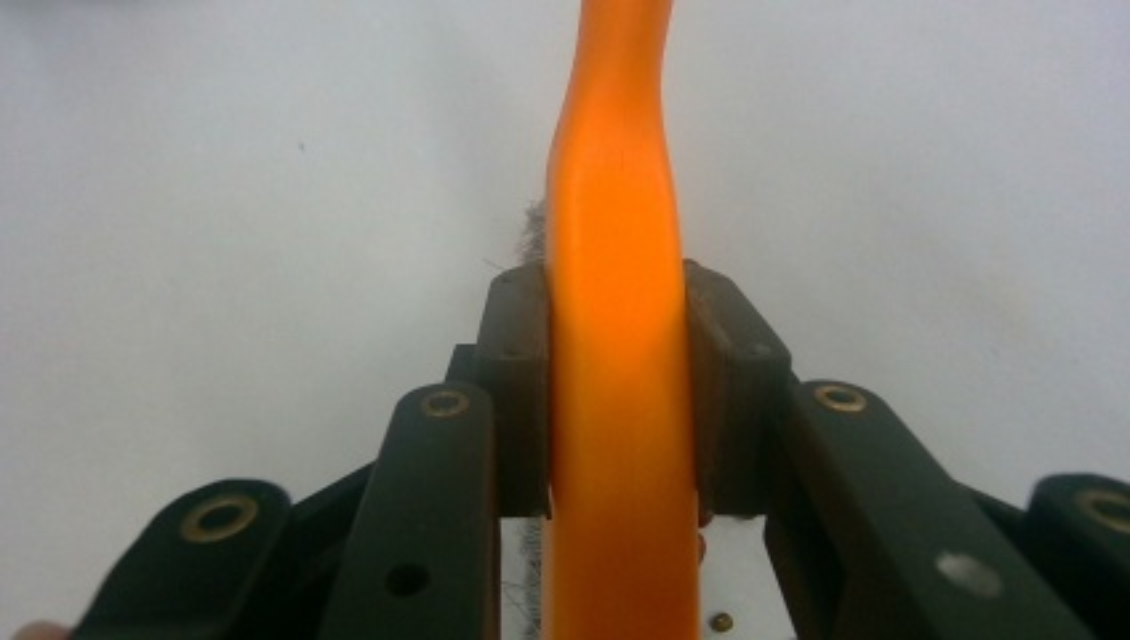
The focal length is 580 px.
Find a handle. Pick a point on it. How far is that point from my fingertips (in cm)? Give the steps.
Where the fingertips would meet: pixel (609, 353), depth ≈ 11.2 cm
Handle: pixel (619, 201), depth ≈ 8.3 cm
Forward = object depth − fingertip depth = 8.3 − 11.2 = -2.9 cm
Right of the fingertips ≈ -0.1 cm
Down from the fingertips ≈ -2.3 cm
Straight-line distance = √(forward² + right² + down²) = √((-2.9)² + (-0.1)² + (-2.3)²) = 3.7 cm
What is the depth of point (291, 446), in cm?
17.0
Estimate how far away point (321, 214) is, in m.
0.197
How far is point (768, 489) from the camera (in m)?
0.079
